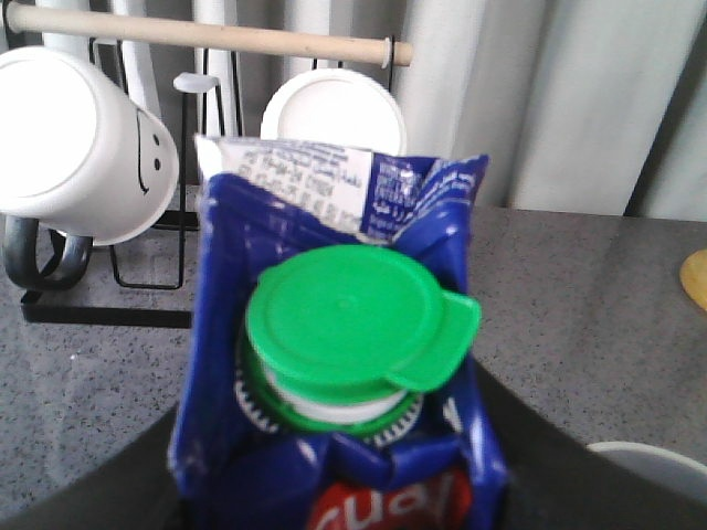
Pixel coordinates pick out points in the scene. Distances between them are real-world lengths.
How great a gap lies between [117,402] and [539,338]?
0.897ft

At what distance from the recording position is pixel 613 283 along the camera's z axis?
1.457 feet

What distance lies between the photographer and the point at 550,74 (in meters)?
0.492

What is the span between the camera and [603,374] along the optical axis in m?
0.352

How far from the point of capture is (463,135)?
0.491 m

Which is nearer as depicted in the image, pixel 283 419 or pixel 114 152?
pixel 283 419

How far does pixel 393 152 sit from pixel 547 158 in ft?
1.030

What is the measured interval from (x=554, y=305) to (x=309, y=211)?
0.360 m

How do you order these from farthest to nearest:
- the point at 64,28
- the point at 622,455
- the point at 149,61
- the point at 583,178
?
1. the point at 583,178
2. the point at 149,61
3. the point at 64,28
4. the point at 622,455

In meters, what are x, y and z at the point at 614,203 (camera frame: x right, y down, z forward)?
(0.255, -0.036, 0.534)

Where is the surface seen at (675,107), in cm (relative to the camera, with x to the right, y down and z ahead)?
(28.3, -11.7, 48.1)

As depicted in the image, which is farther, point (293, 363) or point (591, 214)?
point (591, 214)

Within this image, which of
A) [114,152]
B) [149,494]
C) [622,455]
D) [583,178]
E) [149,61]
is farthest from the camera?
[583,178]

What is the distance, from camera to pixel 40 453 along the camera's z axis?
0.273 metres

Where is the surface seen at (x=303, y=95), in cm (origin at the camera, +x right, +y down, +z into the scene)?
(-2.4, -6.9, 25.9)

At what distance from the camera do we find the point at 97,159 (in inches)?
10.19

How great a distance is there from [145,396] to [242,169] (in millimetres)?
255

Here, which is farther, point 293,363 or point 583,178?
point 583,178

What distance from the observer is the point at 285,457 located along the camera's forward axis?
73 millimetres

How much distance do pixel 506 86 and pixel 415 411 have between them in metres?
0.437

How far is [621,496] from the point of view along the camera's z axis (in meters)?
0.064

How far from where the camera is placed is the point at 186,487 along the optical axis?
0.220ft

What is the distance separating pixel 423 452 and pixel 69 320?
33.9 centimetres
